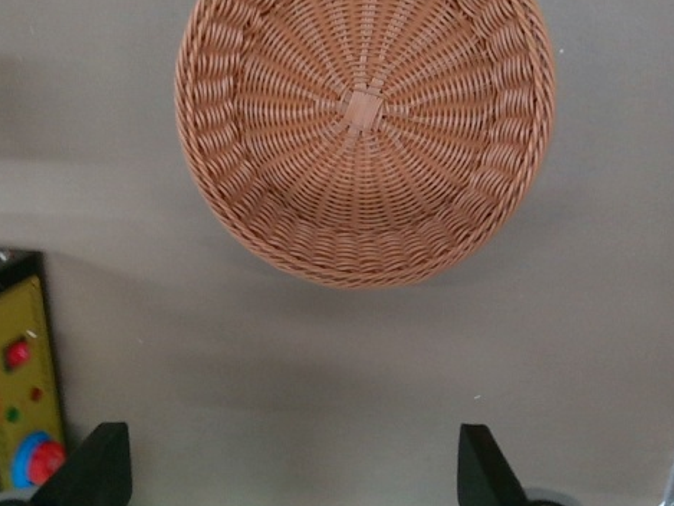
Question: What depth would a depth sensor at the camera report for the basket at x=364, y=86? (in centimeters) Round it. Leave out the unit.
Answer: 46

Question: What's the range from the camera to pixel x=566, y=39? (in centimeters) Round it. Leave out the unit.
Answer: 45

